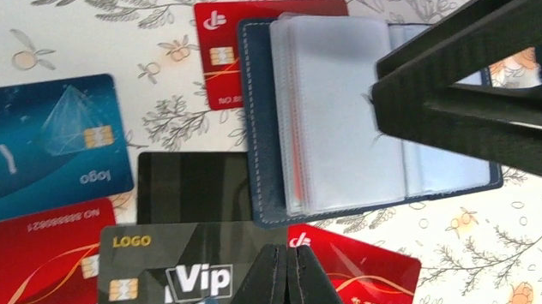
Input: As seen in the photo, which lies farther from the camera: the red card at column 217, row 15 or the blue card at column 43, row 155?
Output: The red card.
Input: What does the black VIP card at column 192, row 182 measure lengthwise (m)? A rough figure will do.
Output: 0.05m.
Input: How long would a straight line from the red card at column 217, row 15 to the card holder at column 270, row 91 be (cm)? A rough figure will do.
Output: 5cm.
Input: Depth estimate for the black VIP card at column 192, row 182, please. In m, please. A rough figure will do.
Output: 0.17m.
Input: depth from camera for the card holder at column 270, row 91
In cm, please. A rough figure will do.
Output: 18cm.
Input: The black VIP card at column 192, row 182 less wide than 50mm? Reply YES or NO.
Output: YES.
